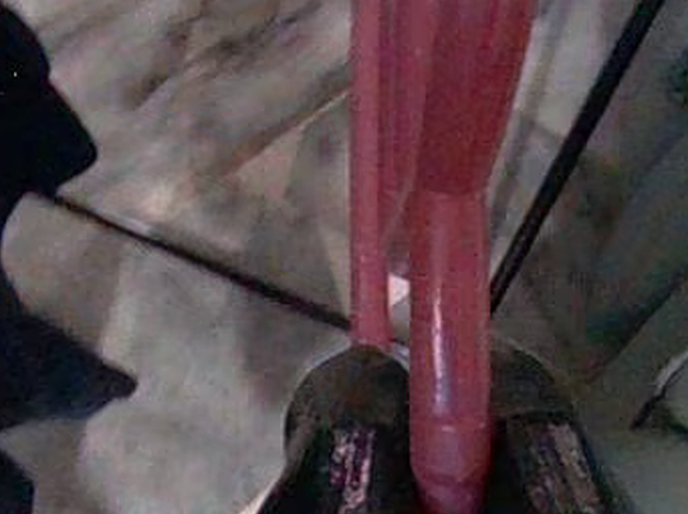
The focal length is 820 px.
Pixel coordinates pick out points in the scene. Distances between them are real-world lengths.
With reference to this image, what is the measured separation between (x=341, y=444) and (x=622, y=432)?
429 mm

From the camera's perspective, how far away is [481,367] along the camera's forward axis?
0.067 meters

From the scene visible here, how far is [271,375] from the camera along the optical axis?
2.717 ft

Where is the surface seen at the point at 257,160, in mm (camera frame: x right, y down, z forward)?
(-101, -112, 973)

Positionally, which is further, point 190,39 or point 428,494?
point 190,39

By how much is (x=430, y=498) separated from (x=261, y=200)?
89.2 cm

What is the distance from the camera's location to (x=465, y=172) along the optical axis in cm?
6.6

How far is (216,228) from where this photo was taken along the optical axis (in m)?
0.923

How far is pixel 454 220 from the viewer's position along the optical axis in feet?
0.221

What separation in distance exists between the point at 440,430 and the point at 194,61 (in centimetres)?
101.0

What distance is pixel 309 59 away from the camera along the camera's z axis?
105.1 cm

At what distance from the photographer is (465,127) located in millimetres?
63

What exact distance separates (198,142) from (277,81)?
0.132 meters

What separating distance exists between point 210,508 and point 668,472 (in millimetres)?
482

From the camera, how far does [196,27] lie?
41.29 inches

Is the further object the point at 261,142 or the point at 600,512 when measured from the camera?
the point at 261,142

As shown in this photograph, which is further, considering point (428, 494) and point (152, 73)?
point (152, 73)

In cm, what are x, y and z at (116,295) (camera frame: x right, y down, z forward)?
(-23.5, 4.1, 84.7)

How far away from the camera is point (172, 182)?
943 mm

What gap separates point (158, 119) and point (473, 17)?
3.143ft

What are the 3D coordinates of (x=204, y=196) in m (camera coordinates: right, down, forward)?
(-0.158, -0.067, 0.941)
